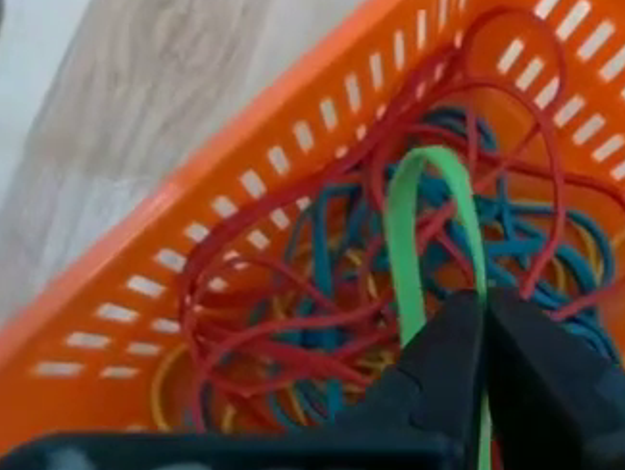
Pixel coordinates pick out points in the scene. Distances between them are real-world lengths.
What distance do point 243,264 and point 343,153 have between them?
1.37 inches

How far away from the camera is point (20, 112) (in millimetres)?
176

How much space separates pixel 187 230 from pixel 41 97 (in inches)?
3.09

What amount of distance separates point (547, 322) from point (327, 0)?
0.124 metres

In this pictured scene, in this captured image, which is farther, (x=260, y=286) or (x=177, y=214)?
(x=260, y=286)

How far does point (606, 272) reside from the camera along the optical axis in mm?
152

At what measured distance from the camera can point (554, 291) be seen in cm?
15.2

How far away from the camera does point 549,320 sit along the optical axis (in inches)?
3.40

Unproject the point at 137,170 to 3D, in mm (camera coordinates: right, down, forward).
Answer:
(-44, -17, 173)

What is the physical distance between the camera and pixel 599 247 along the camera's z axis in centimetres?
15.4

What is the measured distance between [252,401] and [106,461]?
0.116m

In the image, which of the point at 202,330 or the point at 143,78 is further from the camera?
the point at 143,78

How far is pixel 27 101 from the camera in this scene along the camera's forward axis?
0.580 feet

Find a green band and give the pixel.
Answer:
(402, 239)

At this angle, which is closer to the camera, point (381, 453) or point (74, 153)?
point (381, 453)

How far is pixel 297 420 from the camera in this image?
15.0cm

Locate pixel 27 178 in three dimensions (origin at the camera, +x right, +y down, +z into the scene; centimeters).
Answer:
(-7.1, -1.5, 17.4)

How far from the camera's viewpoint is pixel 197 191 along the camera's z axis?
11.6 centimetres
